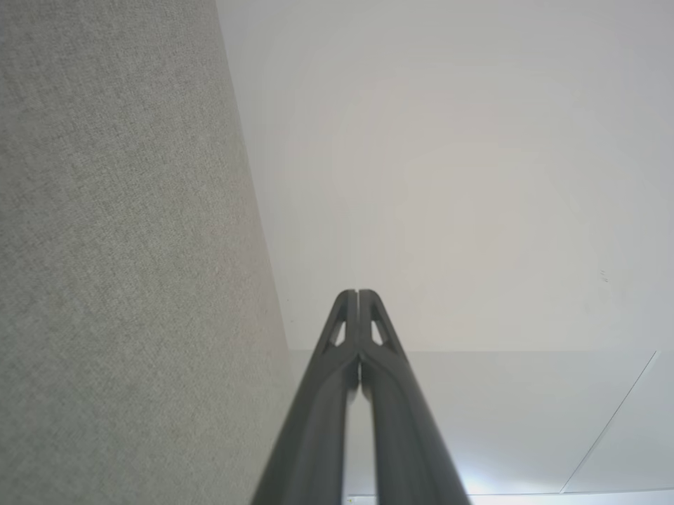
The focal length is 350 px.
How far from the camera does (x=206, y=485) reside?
0.265 m

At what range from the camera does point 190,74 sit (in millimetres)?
263

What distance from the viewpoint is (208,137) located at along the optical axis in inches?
11.25

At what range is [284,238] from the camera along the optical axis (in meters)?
0.671

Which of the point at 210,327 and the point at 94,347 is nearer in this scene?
the point at 94,347

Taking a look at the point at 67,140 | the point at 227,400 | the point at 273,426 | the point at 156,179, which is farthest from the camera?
the point at 273,426

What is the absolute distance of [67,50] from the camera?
0.156m

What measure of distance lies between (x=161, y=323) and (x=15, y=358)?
84 millimetres

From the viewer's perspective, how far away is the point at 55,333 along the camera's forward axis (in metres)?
0.155

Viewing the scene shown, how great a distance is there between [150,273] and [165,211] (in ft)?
0.134

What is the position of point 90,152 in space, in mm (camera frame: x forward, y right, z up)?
(170, -118, 48)

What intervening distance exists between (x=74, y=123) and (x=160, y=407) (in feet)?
0.540

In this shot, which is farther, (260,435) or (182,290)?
(260,435)

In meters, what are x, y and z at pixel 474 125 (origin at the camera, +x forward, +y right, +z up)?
(0.490, 0.202, 0.187)

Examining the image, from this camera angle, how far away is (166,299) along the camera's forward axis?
22.6cm

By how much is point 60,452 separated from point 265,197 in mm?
508

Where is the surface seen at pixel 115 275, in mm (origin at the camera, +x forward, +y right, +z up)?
(186, -115, -12)

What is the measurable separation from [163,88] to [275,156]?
36.0 cm

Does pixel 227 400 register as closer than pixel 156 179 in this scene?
No

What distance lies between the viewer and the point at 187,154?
254 mm

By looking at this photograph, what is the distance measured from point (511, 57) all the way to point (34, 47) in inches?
19.16

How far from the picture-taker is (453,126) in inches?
19.61

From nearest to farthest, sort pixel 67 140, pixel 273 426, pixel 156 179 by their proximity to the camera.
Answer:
pixel 67 140 → pixel 156 179 → pixel 273 426
